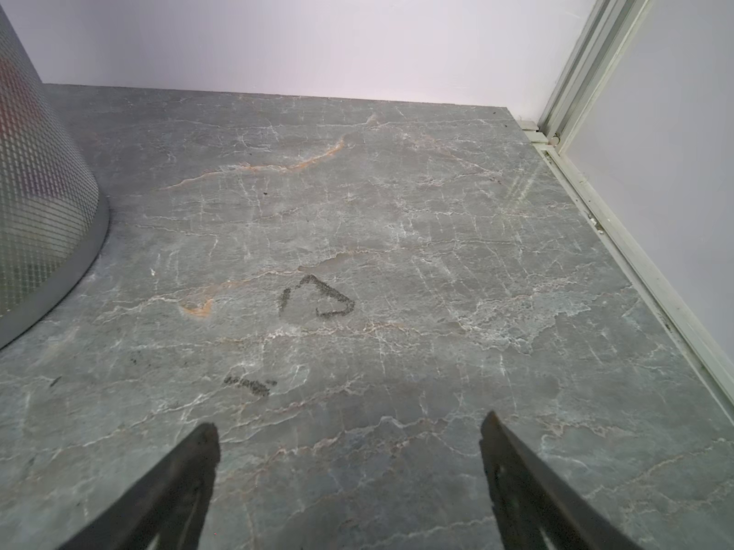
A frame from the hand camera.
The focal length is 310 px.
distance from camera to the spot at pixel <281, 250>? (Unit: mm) 228 millimetres
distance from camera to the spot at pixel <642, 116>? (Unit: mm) 324 millimetres
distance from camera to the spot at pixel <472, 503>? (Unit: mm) 149 millimetres
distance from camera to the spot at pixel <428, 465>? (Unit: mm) 156 millimetres
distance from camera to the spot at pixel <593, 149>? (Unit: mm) 383 millimetres
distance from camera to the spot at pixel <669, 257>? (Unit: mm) 301 millimetres
